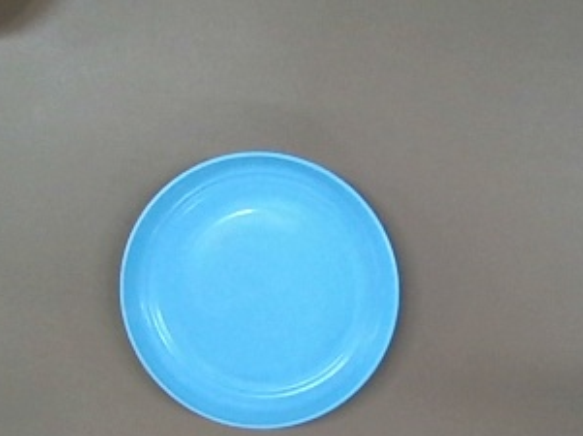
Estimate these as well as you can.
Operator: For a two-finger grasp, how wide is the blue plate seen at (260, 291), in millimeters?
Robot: 200 mm.
